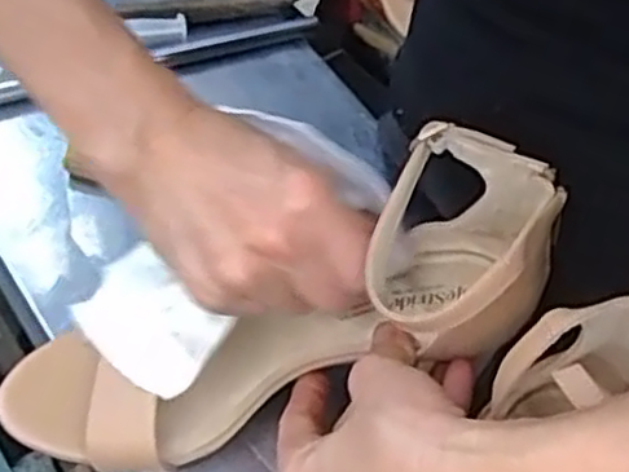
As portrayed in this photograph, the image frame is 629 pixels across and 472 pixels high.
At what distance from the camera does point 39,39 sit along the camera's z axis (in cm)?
33.8

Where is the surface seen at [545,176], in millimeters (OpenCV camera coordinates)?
(86, -22, 329)

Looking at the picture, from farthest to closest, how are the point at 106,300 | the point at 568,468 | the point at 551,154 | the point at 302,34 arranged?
the point at 302,34 > the point at 106,300 > the point at 551,154 > the point at 568,468

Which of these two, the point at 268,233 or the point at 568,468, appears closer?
the point at 568,468

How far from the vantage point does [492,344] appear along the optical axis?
0.371 metres

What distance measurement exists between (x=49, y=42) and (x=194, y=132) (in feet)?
0.204

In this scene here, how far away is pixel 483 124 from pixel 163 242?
135 mm

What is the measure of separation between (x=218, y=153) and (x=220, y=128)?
0.014m

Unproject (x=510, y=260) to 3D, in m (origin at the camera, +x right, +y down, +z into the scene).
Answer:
(0.069, 0.009, 0.309)

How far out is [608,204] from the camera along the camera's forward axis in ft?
1.076

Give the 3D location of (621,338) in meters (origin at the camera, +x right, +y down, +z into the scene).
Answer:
(0.111, 0.037, 0.313)

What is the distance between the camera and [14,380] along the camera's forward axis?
1.311ft

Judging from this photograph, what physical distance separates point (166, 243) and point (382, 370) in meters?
0.106

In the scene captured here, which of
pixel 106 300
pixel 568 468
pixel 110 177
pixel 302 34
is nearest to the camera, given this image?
pixel 568 468

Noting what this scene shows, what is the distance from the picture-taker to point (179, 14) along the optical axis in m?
0.563

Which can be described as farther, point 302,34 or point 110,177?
point 302,34

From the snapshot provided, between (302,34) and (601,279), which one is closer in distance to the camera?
(601,279)

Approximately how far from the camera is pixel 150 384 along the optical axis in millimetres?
379

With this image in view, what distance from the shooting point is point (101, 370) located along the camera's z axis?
39.3 centimetres

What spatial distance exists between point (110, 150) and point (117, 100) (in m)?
0.020

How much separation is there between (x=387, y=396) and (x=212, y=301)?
9.0 cm

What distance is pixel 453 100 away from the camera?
1.214 ft

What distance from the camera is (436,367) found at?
14.82 inches
